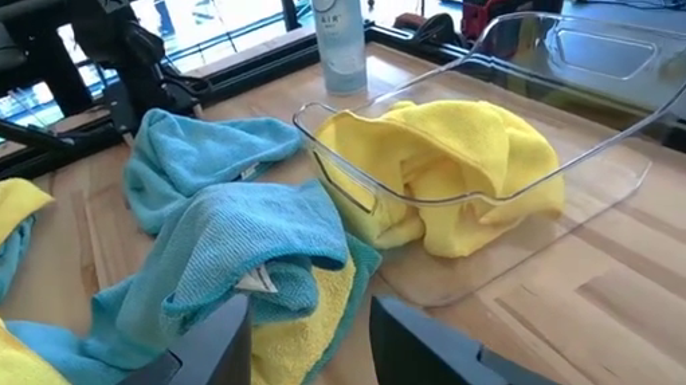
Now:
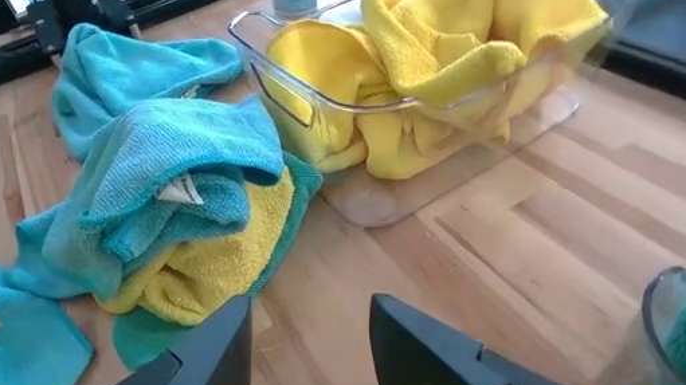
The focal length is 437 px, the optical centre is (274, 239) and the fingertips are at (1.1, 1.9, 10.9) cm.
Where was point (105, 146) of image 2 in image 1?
[176, 225]
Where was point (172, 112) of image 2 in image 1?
[244, 201]
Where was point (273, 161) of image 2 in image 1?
[339, 249]
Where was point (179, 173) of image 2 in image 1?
[256, 264]
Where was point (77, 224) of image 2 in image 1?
[162, 310]
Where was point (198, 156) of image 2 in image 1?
[272, 248]
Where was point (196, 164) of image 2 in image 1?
[272, 256]
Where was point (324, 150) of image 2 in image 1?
[380, 227]
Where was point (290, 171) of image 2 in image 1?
[351, 252]
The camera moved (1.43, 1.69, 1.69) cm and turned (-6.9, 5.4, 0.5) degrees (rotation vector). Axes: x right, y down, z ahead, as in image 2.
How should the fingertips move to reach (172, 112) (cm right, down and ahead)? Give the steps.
In image 1: (244, 201)
Lens distortion: small
Corrected for the turn = (244, 201) rotated by (6.9, -5.4, -0.5) degrees = (201, 147)
Disparity in y = 147 - 112 = 35 px
Pixels from centre = 147 - 239 = -92 px
Depth = (focal length * move down - pixels from centre * move ahead) / disparity = (437 * 1.69 - (-92) * 1.69) / 35 = (738.53 - (-155.48)) / 35 = 894.01 / 35 = 25.5 cm
Right of the camera = (x - centre x) * depth / focal length = (172 - 274) * 25.5 / 437 = -6.0 cm
Down from the camera = (y - centre y) * depth / focal length = (112 - 239) * 25.5 / 437 = -7.4 cm
From the fingertips = (right, down, depth) - fingertips = (-6.0, -7.4, 25.5) - (1.1, 1.9, 10.9) = (-7.1, -9.3, 14.6) cm
Between the fingers? no
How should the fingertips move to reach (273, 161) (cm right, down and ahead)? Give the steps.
In image 1: (339, 249)
Lens distortion: small
Corrected for the turn = (339, 249) rotated by (6.9, -5.4, -0.5) degrees = (297, 196)
Disparity in y = 196 - 161 = 35 px
Pixels from centre = 196 - 239 = -43 px
Depth = (focal length * move down - pixels from centre * move ahead) / disparity = (437 * 1.69 - (-43) * 1.69) / 35 = (738.53 - (-72.67)) / 35 = 811.2 / 35 = 23.2 cm
Right of the camera = (x - centre x) * depth / focal length = (273 - 274) * 23.2 / 437 = -0.1 cm
Down from the camera = (y - centre y) * depth / focal length = (161 - 239) * 23.2 / 437 = -4.1 cm
From the fingertips = (right, down, depth) - fingertips = (-0.1, -4.1, 23.2) - (1.1, 1.9, 10.9) = (-1.2, -6.0, 12.3) cm
Between the fingers? no
